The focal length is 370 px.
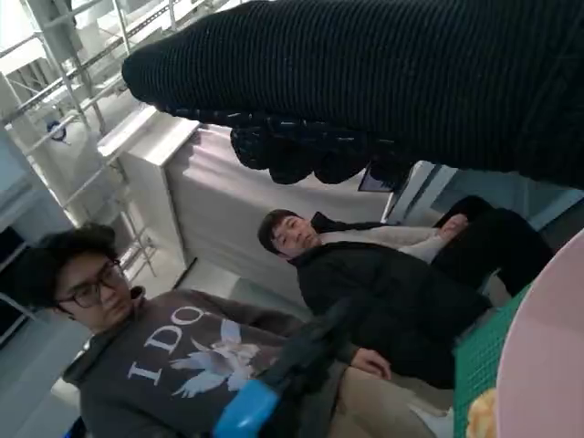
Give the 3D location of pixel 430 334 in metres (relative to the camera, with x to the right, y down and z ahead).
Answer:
(0.452, 0.379, 1.185)

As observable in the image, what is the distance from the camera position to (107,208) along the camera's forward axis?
12.137 ft

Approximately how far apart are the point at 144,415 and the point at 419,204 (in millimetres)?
1385

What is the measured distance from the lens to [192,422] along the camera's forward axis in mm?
708

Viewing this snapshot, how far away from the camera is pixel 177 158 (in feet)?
11.80

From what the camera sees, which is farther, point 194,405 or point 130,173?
point 130,173

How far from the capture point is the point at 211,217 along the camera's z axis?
3.95 meters

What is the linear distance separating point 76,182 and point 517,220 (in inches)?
125.97

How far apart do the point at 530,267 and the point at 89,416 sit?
1299mm

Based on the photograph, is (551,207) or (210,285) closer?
(551,207)

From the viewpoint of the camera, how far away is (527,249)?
3.888 ft

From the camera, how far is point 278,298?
192.60 inches

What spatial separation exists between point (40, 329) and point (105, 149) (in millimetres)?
1669

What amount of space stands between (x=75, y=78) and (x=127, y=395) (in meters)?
2.78

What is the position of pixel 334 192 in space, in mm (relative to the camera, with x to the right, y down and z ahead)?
(417, -237, 3520)

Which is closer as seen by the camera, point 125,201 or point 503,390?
point 503,390

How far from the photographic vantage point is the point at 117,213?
3.93m

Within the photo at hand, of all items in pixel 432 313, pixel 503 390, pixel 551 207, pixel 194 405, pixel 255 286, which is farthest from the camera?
pixel 255 286

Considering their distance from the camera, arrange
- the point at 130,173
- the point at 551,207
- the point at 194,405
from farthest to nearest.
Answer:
the point at 130,173 → the point at 551,207 → the point at 194,405

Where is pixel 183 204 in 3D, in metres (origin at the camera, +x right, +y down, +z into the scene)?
(-1.153, -0.138, 3.947)

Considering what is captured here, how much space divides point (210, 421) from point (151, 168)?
118.95 inches

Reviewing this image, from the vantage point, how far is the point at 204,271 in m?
5.03

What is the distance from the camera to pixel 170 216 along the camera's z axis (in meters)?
4.06
